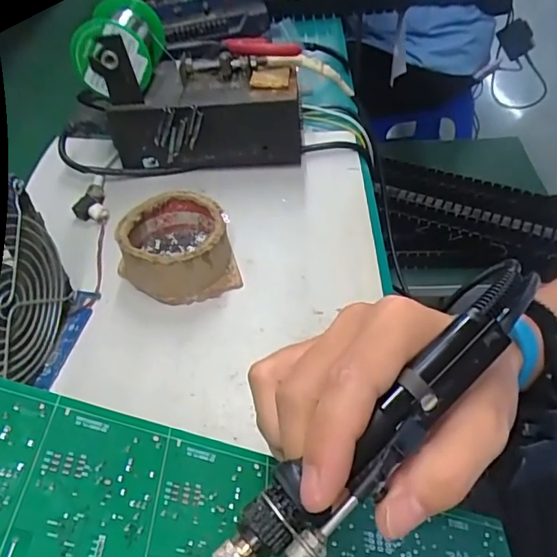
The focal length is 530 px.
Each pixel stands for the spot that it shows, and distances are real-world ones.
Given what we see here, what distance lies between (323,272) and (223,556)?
0.882ft

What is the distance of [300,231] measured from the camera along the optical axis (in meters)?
0.468

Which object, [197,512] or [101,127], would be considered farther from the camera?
[101,127]

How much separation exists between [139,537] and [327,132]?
1.476ft

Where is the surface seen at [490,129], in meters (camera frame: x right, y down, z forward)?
(0.621, -0.434, 1.542)

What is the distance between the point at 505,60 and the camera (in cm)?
120.9

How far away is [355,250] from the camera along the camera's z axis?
43.5 centimetres

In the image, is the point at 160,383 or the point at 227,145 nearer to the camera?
the point at 160,383

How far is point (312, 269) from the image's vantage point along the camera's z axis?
0.426 m

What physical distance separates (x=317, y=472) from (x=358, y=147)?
419 millimetres

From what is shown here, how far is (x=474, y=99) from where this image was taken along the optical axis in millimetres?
1310

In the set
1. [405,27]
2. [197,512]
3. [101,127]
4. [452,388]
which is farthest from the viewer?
[405,27]

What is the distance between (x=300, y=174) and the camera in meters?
0.517

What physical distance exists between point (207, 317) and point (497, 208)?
0.595 metres

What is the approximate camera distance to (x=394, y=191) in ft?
2.775

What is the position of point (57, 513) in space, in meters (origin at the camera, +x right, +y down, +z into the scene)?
(-0.082, 0.088, 0.197)

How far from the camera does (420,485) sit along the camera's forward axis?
190 millimetres

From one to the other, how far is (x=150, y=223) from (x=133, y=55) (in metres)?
0.149

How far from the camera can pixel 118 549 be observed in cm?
19.9

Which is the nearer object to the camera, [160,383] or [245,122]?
[160,383]

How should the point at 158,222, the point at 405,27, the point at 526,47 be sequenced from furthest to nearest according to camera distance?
the point at 526,47 > the point at 405,27 > the point at 158,222

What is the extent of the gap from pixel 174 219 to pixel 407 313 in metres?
0.282

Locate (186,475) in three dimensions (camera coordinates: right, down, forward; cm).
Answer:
(-4.0, 8.6, 23.2)
